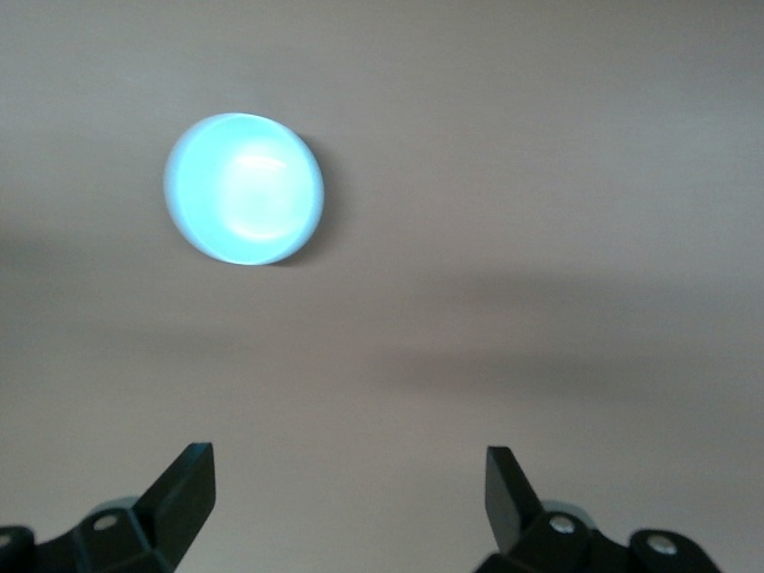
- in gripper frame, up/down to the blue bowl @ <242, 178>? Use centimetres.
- 12.8 cm up.
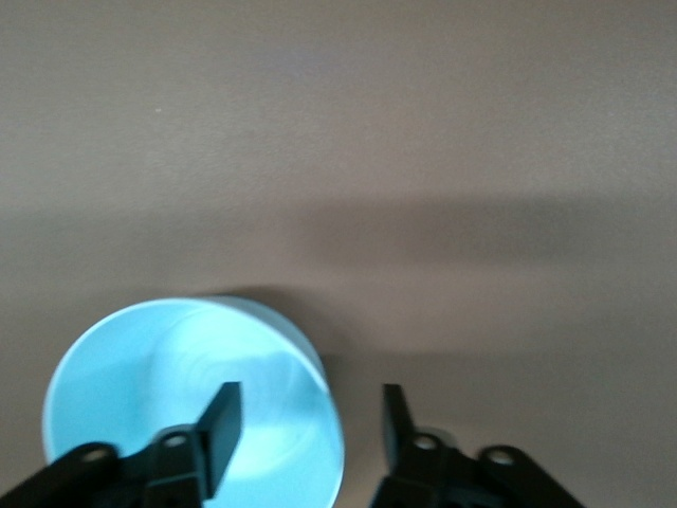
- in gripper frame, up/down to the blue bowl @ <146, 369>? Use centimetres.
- 0.3 cm up.
